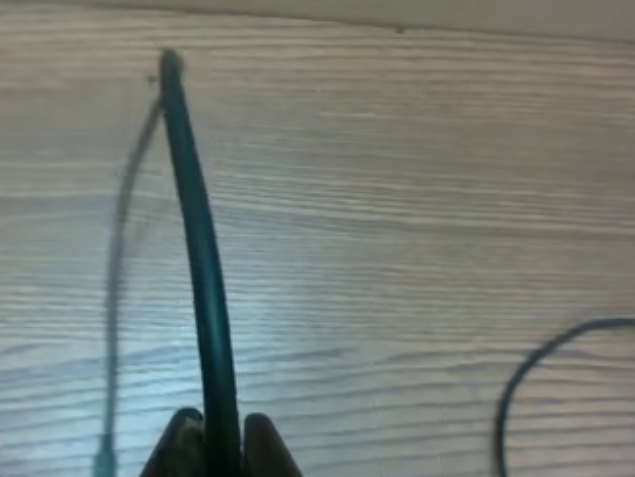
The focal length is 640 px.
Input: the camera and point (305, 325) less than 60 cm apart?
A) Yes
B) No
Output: A
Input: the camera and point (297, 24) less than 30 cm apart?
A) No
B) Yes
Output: A
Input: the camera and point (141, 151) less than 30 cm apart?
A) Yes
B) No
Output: B
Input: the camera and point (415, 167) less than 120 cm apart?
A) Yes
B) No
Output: A
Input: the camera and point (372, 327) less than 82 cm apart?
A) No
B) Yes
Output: B
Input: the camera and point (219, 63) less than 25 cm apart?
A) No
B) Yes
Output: A
